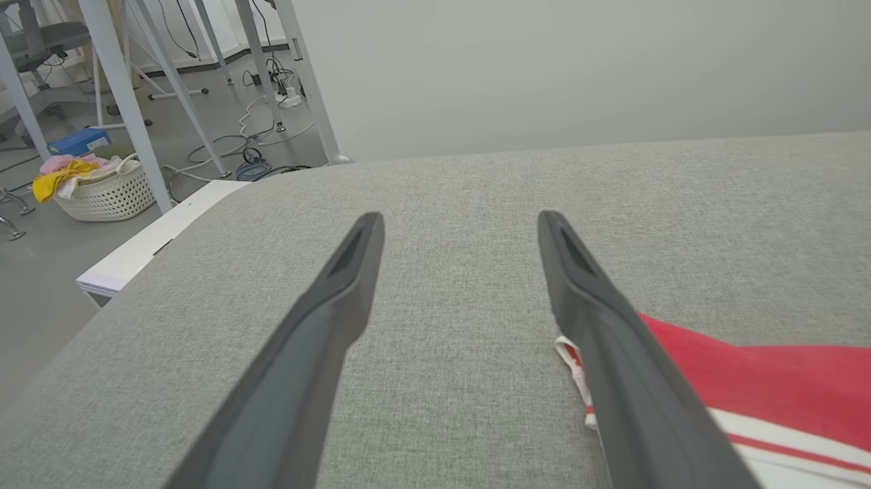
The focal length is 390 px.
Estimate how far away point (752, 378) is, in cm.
16.6
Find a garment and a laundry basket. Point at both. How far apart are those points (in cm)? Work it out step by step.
Garment: at (837, 412), depth ~ 14.8 cm
Laundry basket: at (109, 200), depth ~ 111.1 cm
Gap in the image plane ~ 114.8 cm
Depth gap = 111.1 - 14.8 = 96.3 cm
Straight-line distance = sqrt(gap in the image plane**2 + depth gap**2) = sqrt(114.8**2 + 96.3**2) = 149.8 cm
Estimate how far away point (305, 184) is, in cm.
42.6
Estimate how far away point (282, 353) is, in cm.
6.4
